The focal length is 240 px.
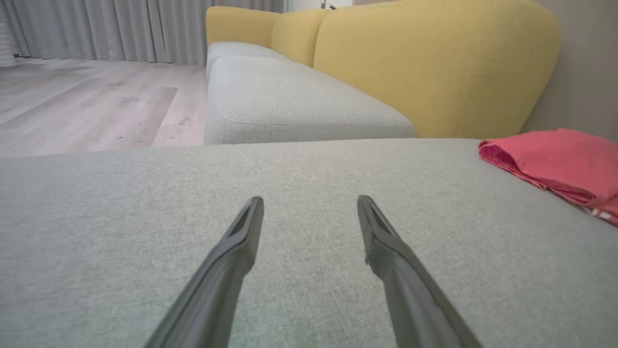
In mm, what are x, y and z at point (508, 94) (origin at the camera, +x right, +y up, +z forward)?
(516, 232, 588)

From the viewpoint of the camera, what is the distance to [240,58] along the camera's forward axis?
1109 mm

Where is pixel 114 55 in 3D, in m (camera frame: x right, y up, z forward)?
(-2.222, 1.471, 2.587)

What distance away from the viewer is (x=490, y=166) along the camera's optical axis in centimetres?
32.4

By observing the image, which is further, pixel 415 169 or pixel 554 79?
pixel 554 79

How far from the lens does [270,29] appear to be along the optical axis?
2.26 m

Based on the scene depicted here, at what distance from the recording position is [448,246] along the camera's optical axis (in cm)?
17.1

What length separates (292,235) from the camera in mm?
163

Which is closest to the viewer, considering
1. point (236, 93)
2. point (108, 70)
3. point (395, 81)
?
point (236, 93)

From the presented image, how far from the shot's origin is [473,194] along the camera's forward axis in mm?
244

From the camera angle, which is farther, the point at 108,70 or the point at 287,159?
the point at 108,70

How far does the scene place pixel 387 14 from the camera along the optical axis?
2.736 ft

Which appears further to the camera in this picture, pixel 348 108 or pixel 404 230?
pixel 348 108

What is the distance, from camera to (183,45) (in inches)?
108.94

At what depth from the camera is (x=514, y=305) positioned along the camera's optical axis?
13.6cm

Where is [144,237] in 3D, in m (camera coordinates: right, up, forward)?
(-0.103, -0.033, 0.145)

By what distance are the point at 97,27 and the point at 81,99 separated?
177.8 centimetres

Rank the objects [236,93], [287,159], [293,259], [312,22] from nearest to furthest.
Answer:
[293,259]
[287,159]
[236,93]
[312,22]

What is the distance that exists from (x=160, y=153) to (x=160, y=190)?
0.274 ft

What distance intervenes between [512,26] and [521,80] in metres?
0.14

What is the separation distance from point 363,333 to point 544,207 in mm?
268

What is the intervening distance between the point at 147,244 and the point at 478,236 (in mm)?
238

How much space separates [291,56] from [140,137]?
116.7 centimetres
